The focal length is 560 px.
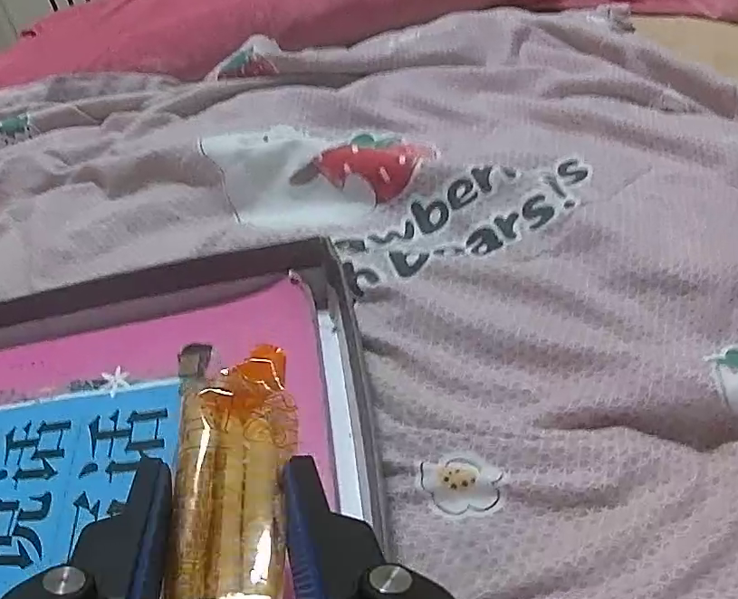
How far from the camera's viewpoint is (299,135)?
34.9 cm

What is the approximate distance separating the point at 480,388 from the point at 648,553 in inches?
3.81

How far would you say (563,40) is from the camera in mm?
449

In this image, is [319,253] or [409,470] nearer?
[409,470]

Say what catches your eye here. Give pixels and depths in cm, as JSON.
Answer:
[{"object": "orange packet", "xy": [227, 513], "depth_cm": 10.4}]

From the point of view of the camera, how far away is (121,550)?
0.077 metres

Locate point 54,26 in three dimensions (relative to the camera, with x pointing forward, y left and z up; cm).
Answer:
(71.7, 47.7, 45.9)

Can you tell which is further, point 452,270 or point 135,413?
point 452,270

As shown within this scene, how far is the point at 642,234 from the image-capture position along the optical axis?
0.832 feet

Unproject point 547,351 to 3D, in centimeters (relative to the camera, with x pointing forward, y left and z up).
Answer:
(22.6, -7.6, -2.1)

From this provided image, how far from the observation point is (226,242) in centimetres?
31.7

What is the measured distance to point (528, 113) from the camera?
37.8 cm

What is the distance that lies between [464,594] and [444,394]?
3.36 inches

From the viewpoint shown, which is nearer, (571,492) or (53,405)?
(571,492)

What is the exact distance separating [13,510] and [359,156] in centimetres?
26.3

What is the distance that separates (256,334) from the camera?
26.3 cm

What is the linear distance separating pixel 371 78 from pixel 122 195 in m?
0.216

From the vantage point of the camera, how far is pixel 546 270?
10.04 inches
